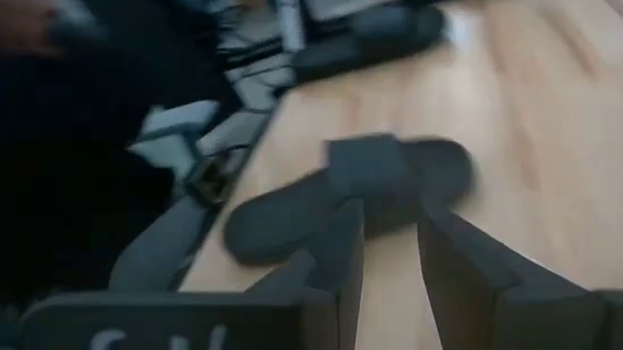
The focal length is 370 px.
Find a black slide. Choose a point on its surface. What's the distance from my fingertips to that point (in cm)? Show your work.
Where the fingertips would meet: at (395, 210), depth ≈ 10.9 cm
Black slide: at (387, 172), depth ≈ 29.6 cm
Ahead = object depth - fingertip depth = 29.6 - 10.9 = 18.7 cm
Right of the fingertips ≈ 1.2 cm
Down from the fingertips ≈ 0.1 cm
Distance = sqrt(ahead^2 + right^2 + down^2) = sqrt(18.7^2 + 1.2^2 + 0.1^2) = 18.7 cm
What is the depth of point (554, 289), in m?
0.058
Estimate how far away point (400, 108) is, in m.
0.458
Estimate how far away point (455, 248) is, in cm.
7.6
